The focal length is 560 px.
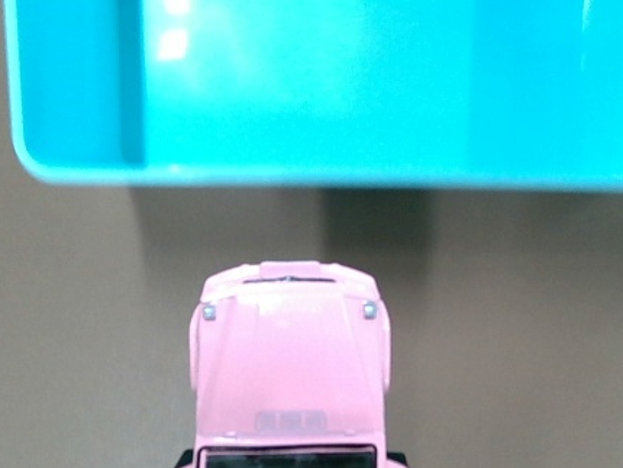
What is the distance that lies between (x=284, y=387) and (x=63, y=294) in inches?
9.24

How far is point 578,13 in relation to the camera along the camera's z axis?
32.1cm

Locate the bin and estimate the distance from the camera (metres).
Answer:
[303,58], 0.320 metres

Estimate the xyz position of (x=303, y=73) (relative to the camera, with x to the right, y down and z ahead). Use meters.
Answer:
(-0.004, -0.089, 0.320)

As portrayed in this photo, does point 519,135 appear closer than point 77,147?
No

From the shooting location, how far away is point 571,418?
0.328 metres

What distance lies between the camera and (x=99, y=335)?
1.055 ft

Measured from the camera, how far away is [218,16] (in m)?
0.318

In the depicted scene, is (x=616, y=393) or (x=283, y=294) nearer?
(x=283, y=294)

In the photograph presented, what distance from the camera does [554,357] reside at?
0.327 meters

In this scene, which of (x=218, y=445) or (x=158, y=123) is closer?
(x=218, y=445)

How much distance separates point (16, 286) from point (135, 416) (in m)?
0.100

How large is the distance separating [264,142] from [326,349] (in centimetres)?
20.6

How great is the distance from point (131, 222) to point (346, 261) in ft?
0.405

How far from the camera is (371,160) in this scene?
32.1cm

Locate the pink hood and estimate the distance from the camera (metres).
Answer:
[290, 364], 0.130 metres

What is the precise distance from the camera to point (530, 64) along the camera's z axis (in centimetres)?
32.1

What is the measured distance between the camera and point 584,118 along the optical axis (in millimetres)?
322

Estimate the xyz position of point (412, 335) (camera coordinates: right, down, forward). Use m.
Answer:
(0.059, 0.060, 0.324)
